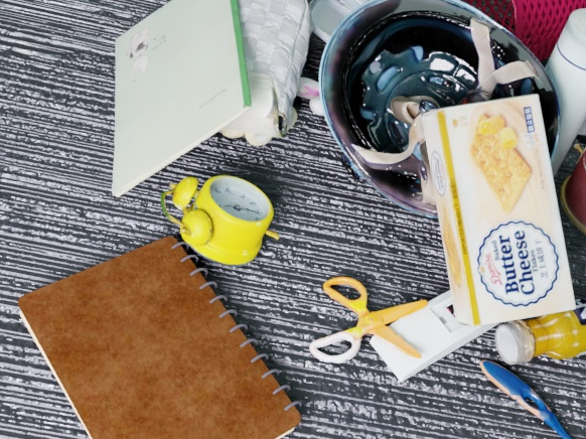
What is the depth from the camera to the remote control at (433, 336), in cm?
90.2
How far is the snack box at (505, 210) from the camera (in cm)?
88.4
